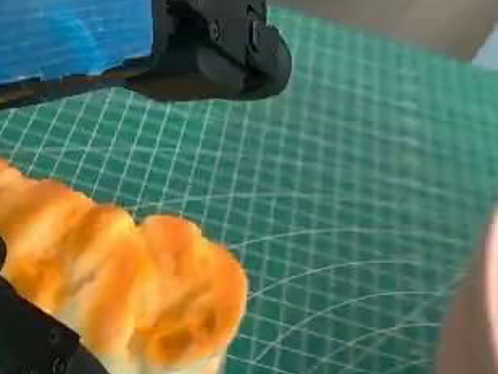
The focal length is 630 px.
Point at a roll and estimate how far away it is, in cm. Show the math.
Pixel: (116, 278)
Opposite edges: (30, 177), (221, 369)
Size in the image = sqrt((221 - 30)**2 + (369 - 177)**2) = 271 px
Actual size ~ 9.0 cm
Distance from the camera = focal length * actual size / size in the image = 630 * 9.0 / 271 = 20.9 cm
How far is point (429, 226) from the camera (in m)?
0.28
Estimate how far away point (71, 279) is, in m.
0.20
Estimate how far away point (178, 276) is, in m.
0.20
